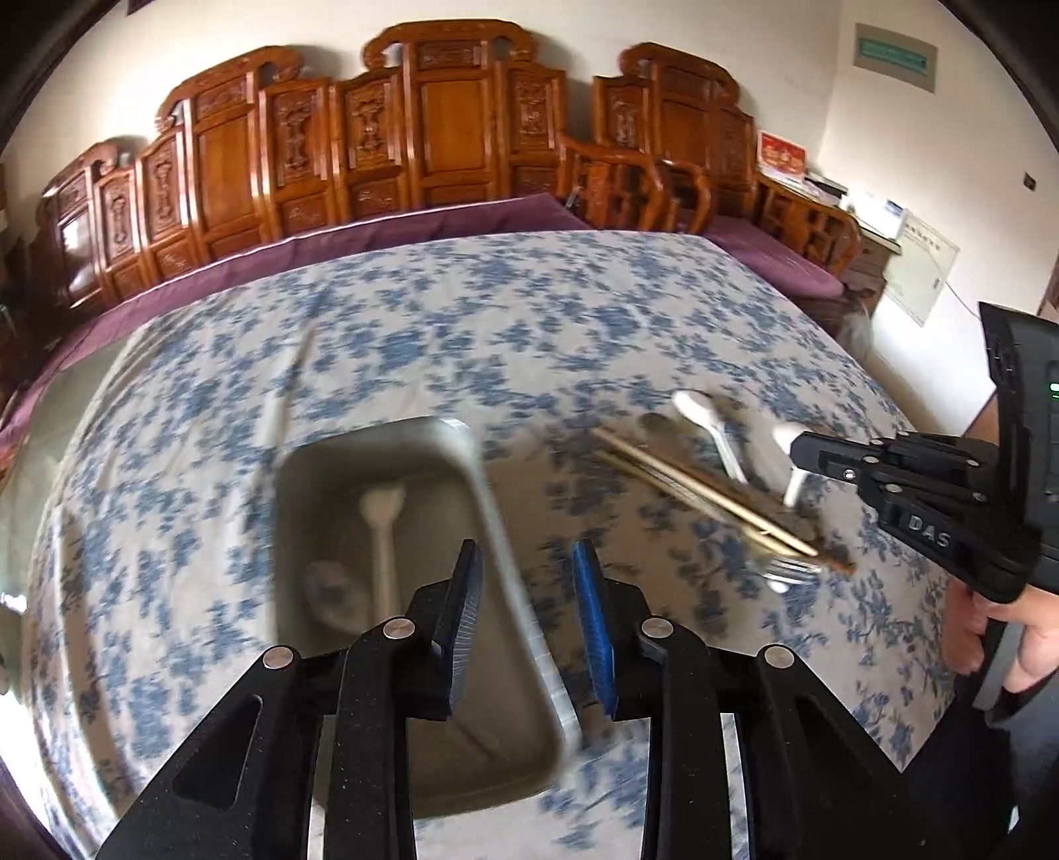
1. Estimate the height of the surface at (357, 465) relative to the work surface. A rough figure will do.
3cm
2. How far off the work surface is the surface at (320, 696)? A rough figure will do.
15cm
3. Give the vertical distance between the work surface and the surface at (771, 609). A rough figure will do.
0cm
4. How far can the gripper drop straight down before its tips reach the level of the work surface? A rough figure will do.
11cm
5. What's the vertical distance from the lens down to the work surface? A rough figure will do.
23cm
